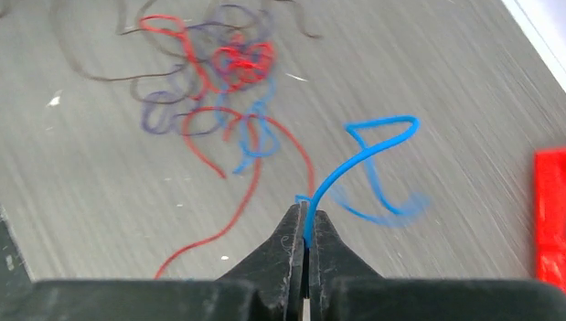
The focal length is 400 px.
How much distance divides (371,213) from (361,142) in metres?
0.091

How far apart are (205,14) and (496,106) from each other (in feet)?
1.345

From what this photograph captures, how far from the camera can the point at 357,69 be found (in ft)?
1.710

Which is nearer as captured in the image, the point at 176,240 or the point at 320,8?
the point at 176,240

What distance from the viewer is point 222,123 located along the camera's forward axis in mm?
497

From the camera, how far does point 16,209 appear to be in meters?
0.464

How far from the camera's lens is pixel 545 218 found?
1.467 feet

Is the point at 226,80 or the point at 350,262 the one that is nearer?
the point at 350,262

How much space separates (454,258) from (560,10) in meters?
0.375

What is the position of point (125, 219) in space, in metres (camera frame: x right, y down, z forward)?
(-0.179, 0.067, 0.465)

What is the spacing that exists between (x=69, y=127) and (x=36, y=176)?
66mm

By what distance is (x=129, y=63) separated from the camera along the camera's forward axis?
51.1 cm

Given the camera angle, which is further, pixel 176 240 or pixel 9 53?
pixel 9 53

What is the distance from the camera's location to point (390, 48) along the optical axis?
0.531m

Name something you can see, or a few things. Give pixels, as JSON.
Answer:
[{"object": "blue cable", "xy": [356, 157]}]

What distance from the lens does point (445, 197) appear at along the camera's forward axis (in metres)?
0.484

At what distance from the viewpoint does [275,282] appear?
8.0cm

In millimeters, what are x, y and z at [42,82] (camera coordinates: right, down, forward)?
(-288, -93, 501)
